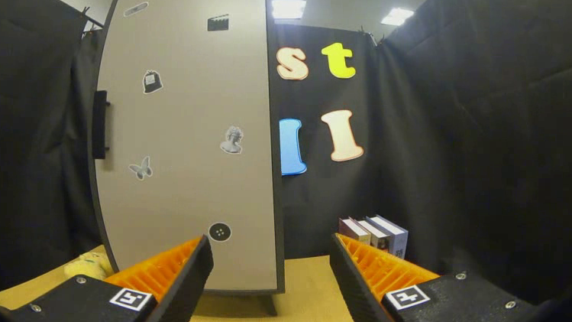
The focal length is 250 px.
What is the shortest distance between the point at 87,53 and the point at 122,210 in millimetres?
1403

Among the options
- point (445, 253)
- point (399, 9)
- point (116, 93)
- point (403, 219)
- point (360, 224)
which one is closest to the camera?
point (116, 93)

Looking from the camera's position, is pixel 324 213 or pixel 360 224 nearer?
pixel 360 224

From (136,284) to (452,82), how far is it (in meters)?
1.040

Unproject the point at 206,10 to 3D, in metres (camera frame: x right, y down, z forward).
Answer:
(-0.169, -0.363, 0.412)

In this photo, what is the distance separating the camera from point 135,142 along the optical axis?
42.2 centimetres

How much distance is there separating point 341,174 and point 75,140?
1479mm

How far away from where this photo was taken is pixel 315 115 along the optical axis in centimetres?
123.8

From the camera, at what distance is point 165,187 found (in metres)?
0.429

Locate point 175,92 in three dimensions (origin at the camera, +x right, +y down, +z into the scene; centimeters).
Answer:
(-21.6, -14.6, 42.4)

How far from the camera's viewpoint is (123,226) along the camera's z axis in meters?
0.420

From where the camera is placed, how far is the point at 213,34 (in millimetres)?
418

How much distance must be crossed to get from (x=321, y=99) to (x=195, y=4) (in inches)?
36.67

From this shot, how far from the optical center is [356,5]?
96.84 inches

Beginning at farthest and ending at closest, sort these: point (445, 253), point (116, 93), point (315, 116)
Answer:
1. point (315, 116)
2. point (445, 253)
3. point (116, 93)

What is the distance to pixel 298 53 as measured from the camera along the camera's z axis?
4.194ft

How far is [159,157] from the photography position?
0.429 meters

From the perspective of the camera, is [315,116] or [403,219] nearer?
[403,219]

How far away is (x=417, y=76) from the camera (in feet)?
3.110

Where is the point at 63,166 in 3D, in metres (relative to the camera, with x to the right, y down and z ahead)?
(-1.163, 0.090, 0.893)

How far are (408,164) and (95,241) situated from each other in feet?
5.585

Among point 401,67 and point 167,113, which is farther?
point 401,67

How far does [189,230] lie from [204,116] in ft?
0.830
